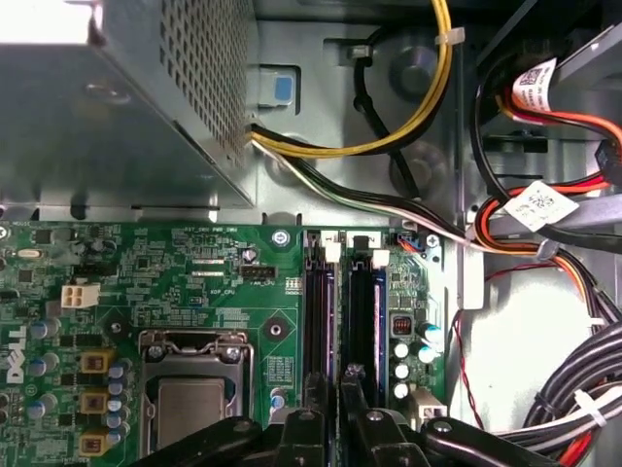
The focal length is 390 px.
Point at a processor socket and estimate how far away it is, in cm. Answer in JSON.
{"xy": [190, 399], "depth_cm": 17.4}
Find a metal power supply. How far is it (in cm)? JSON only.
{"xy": [118, 108], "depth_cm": 6.3}
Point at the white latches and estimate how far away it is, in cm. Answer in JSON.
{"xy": [330, 251], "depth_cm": 16.8}
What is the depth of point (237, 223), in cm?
19.0
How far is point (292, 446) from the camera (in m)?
0.09
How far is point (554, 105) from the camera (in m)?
0.15
